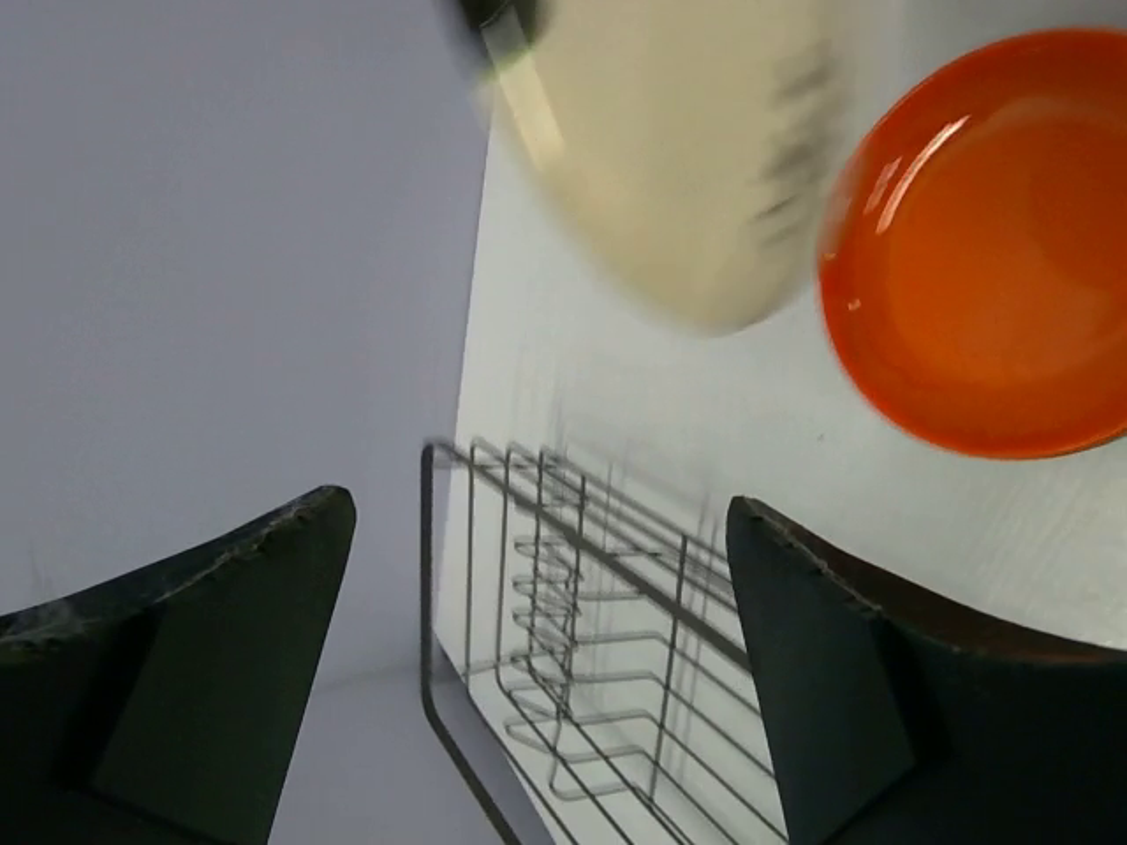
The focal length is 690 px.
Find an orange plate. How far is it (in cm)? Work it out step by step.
Position in the image: (976, 247)
Opposite edges: (973, 53), (973, 453)
Apparent size = 453 - 53 = 400 px
True size ≈ 15.1 cm
Depth = focal length × true size / apparent size = 690 × 15.1 / 400 = 26.0 cm
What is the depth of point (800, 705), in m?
0.101
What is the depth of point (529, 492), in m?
0.621
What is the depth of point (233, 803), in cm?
9.9
